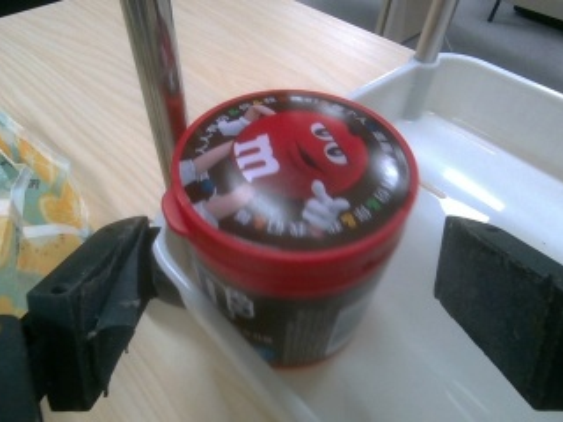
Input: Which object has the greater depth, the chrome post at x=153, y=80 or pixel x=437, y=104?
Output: pixel x=437, y=104
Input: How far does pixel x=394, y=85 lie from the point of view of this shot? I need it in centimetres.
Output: 21.8 cm
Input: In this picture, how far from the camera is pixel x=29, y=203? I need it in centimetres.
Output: 19.5 cm
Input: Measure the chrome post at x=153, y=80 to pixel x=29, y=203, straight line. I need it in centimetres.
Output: 14.0 cm
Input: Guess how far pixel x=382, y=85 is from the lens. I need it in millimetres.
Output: 211 mm
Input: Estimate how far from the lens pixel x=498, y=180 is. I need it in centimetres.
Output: 21.9 cm
